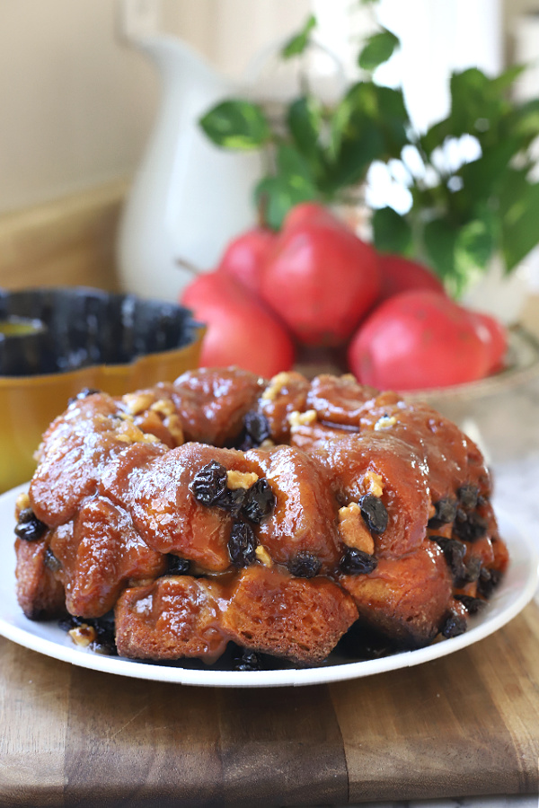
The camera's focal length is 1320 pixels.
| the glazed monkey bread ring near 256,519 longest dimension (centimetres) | 22.7 |
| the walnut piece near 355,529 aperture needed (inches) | 0.5 |
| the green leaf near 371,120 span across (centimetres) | 6.4 |
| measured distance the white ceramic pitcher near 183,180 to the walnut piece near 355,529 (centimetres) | 61.4 |
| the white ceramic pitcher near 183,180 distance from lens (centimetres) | 116.5 |
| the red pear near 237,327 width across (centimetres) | 6.3 |
